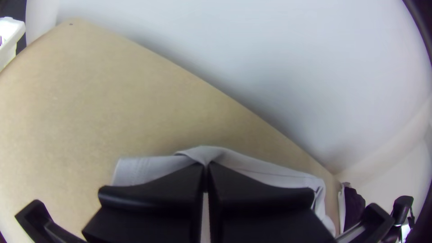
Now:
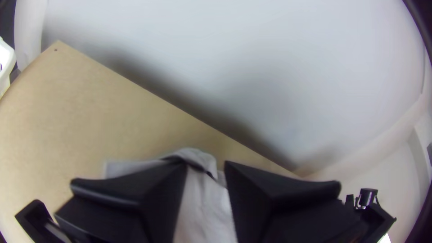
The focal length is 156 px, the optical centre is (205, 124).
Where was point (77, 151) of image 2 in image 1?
[85, 129]
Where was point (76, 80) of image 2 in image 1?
[93, 49]
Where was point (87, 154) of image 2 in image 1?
[99, 133]
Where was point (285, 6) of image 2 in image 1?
out of view
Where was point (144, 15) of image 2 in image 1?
out of view
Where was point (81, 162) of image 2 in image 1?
[89, 143]
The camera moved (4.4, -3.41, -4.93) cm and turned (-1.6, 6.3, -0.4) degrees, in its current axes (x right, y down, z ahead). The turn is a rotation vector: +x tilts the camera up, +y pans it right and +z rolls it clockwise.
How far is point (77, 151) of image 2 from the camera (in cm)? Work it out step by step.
In image 1: (85, 129)
Lens distortion: too large to triangulate
Depth ≈ 14.6 cm
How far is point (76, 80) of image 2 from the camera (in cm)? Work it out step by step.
In image 1: (93, 49)
Lens distortion: too large to triangulate
Depth ≈ 18.0 cm
